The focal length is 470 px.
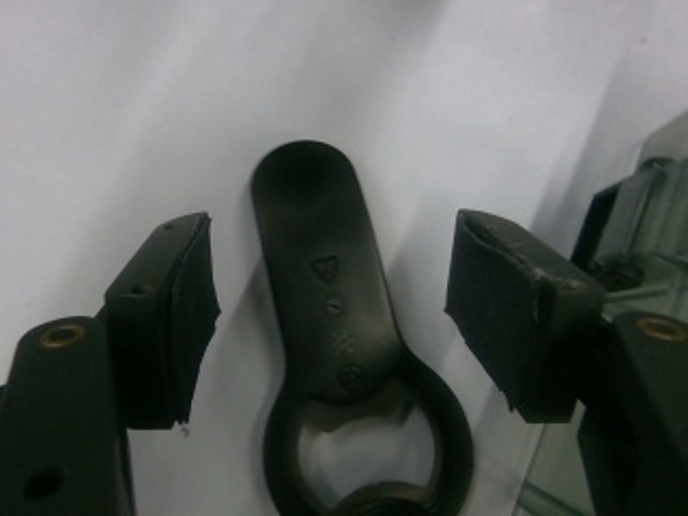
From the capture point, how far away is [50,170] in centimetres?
11.6

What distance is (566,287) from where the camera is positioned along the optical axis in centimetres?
7.1

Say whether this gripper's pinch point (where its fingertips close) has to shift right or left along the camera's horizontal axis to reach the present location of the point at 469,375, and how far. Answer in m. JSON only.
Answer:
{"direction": "right", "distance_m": 0.032}

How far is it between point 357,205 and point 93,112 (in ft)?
0.250

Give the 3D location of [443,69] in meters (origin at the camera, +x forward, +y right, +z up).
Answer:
(0.131, 0.027, 0.052)

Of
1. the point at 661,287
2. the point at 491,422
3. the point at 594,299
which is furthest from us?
the point at 491,422

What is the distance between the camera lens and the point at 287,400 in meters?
0.102

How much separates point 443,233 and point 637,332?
0.188 ft

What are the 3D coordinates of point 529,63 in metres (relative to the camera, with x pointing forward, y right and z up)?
(0.133, 0.051, 0.053)

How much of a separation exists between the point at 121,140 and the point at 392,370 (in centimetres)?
9.1

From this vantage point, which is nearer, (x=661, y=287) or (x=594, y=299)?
(x=594, y=299)

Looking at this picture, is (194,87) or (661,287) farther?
(194,87)

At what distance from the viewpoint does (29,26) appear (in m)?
0.123

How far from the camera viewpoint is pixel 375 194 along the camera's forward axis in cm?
12.2

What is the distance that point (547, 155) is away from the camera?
12.8 cm

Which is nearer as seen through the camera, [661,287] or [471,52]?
[661,287]

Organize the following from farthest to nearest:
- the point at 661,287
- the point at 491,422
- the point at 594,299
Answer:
1. the point at 491,422
2. the point at 661,287
3. the point at 594,299

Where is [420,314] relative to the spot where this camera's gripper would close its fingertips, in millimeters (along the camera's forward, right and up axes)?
(4, 21, -8)

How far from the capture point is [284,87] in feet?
0.413

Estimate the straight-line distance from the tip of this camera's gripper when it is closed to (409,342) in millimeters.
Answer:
23

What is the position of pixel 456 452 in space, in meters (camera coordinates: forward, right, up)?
(0.105, 0.024, -0.043)

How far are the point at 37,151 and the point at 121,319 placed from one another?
79mm

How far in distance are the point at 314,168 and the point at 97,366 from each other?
0.070m

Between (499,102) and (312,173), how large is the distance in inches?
2.23

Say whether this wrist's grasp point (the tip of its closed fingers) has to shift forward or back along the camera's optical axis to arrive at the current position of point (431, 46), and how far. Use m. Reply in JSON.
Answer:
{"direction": "forward", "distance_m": 0.019}

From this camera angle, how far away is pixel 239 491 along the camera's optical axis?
10.6cm

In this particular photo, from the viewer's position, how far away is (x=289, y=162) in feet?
0.374
